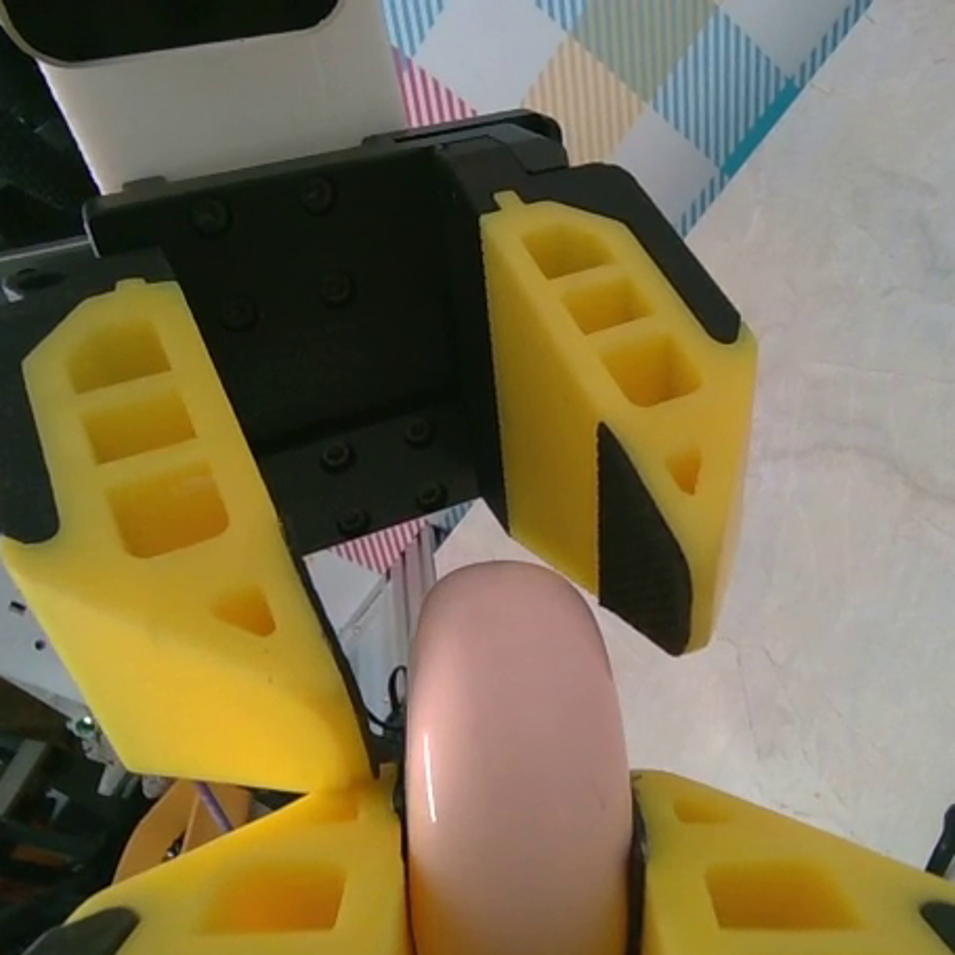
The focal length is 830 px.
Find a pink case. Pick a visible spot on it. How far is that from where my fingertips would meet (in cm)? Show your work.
Where the fingertips would meet: pixel (523, 817), depth ≈ 9.3 cm
Pink case: pixel (508, 800), depth ≈ 6.8 cm
Forward = object depth - fingertip depth = 6.8 - 9.3 = -2.5 cm
Right of the fingertips ≈ -0.2 cm
Down from the fingertips ≈ -1.1 cm
Distance = √(forward² + right² + down²) = √((-2.5)² + (-0.2)² + (-1.1)²) = 2.7 cm
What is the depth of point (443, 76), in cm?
64.7
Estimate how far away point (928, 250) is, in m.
0.44
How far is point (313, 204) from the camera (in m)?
0.13
